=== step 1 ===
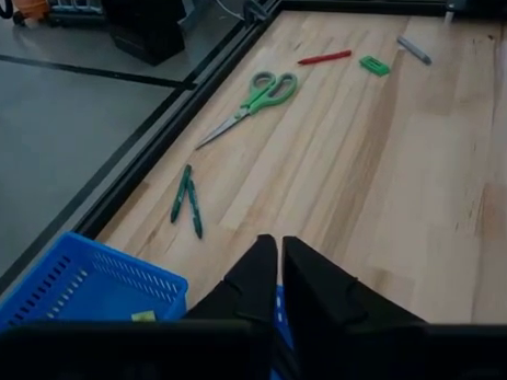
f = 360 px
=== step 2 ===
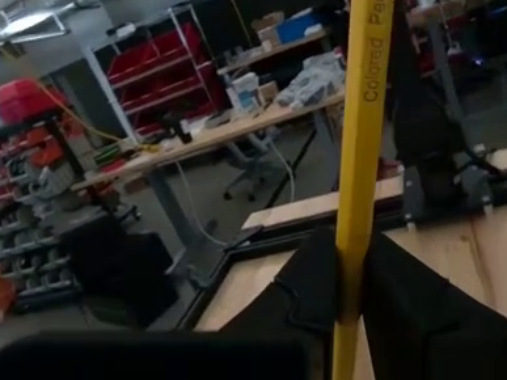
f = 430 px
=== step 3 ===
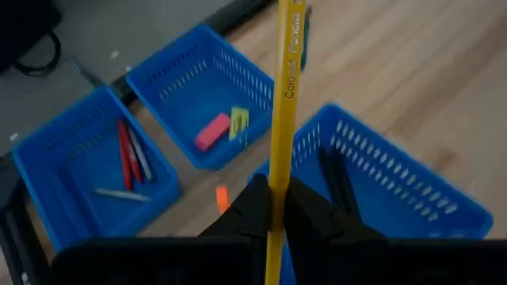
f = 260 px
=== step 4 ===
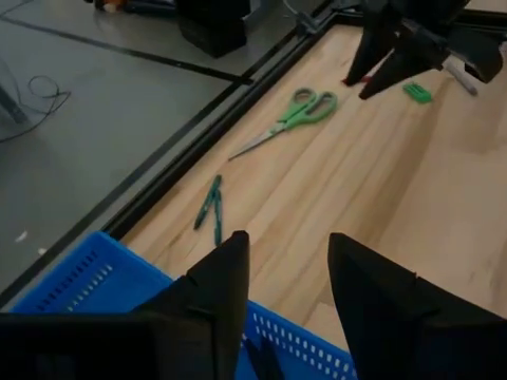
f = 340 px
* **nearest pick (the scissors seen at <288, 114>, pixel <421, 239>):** pixel <421, 239>
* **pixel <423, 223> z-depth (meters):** 0.37
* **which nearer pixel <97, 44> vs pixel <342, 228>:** pixel <342, 228>
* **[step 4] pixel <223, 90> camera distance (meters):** 2.15
